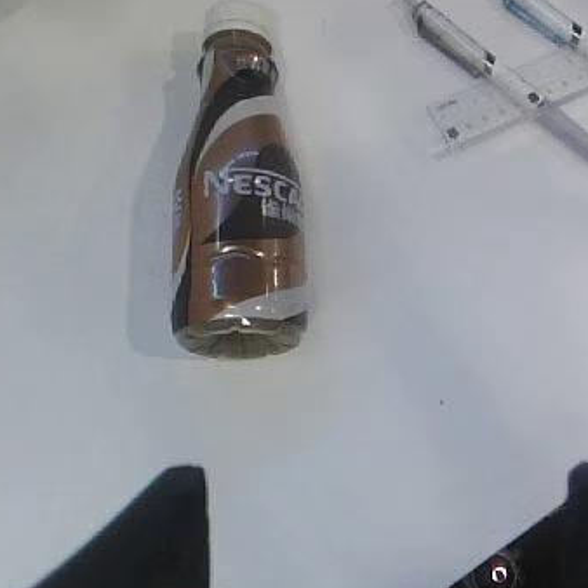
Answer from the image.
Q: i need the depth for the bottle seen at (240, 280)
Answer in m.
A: Approx. 0.347 m.
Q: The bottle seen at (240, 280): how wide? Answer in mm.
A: Approx. 51 mm.
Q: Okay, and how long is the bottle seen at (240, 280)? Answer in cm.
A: Approx. 16.6 cm.
